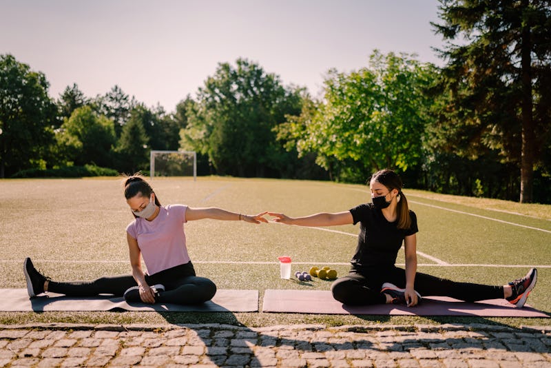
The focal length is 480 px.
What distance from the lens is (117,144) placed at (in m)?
74.1

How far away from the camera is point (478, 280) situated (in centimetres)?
606

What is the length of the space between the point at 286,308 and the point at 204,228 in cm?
658

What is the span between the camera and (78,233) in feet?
31.8

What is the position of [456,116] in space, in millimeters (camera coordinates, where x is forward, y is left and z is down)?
(21703, -8146, -3014)

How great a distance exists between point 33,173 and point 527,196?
137ft

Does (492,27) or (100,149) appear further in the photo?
(100,149)

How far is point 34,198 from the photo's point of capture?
699 inches

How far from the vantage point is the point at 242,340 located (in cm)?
373

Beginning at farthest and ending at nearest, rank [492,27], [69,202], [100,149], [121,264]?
1. [100,149]
2. [492,27]
3. [69,202]
4. [121,264]

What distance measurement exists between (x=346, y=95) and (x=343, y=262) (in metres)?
29.9

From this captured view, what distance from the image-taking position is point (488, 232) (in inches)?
423

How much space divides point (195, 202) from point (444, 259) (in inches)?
491

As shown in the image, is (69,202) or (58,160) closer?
(69,202)

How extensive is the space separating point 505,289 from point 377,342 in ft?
6.21

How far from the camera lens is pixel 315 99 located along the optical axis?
51188 millimetres

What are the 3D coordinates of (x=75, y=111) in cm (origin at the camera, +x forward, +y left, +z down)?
(7494, 3101, -1126)

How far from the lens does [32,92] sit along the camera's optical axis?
56812 millimetres

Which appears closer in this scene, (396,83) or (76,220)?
(76,220)

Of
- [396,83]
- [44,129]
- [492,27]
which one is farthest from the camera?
[44,129]

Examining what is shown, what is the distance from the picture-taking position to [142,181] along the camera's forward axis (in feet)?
15.0

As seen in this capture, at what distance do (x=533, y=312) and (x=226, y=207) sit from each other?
12.6 meters

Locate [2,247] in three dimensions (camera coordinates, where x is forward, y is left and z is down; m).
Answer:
(7.85, 4.43, 1.03)
